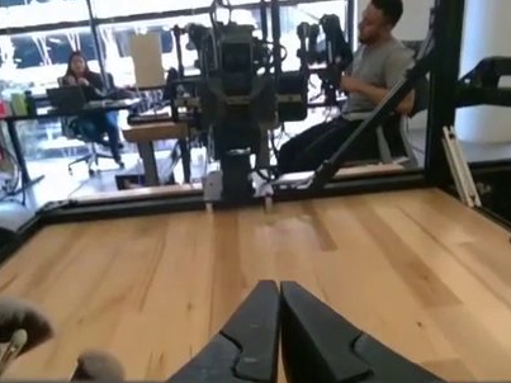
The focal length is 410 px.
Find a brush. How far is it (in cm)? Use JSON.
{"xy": [100, 369], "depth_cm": 20.1}
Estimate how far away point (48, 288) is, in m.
0.521
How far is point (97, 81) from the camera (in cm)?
362.5
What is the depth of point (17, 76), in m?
3.706
